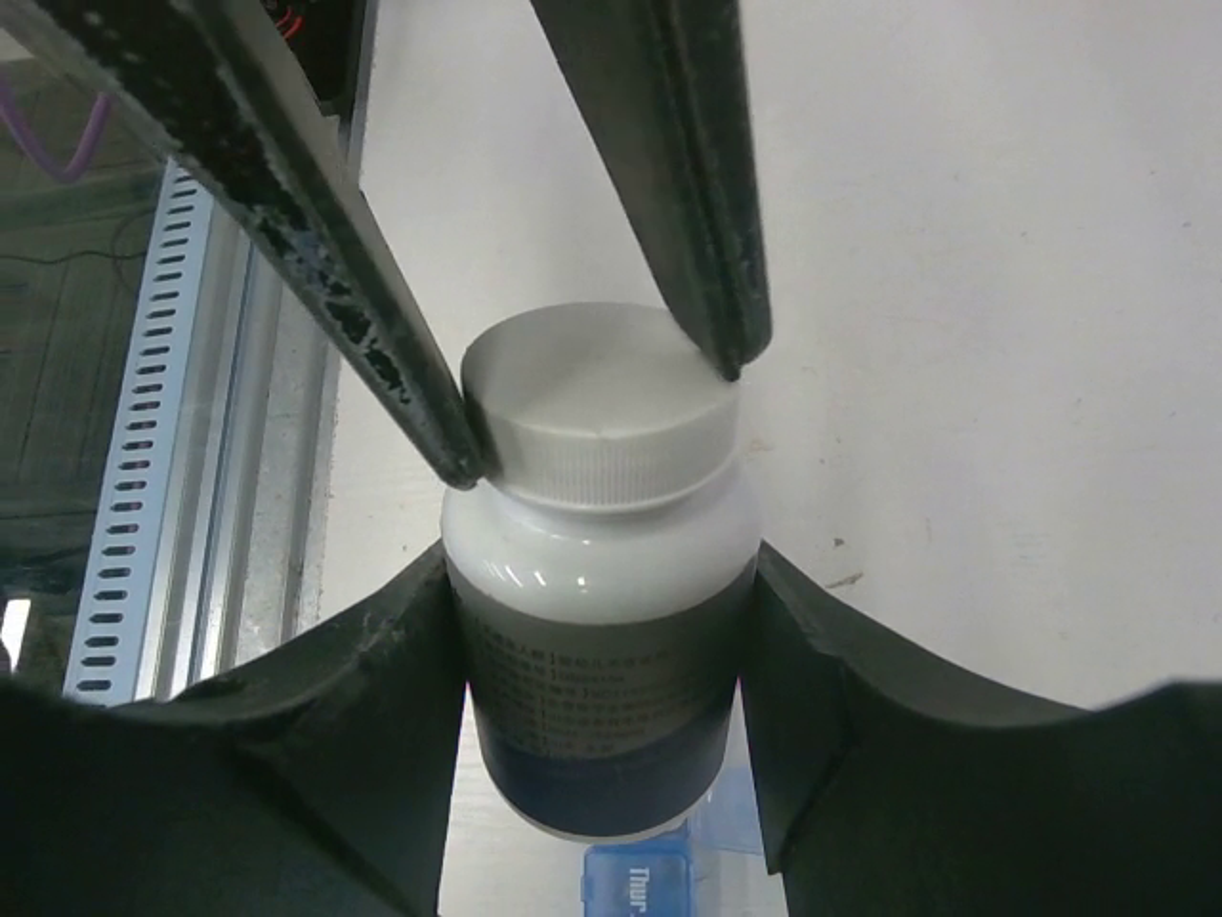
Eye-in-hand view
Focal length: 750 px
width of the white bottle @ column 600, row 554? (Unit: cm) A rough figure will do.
Close to 4 centimeters.
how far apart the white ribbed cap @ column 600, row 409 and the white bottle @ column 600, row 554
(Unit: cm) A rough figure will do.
About 2 centimeters apart.
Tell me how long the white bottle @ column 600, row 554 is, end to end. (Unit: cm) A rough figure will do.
Roughly 9 centimeters.
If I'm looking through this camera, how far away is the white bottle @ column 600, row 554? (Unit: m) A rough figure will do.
Around 0.10 meters.
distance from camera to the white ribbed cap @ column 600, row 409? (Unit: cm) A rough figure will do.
Maybe 9 centimeters.
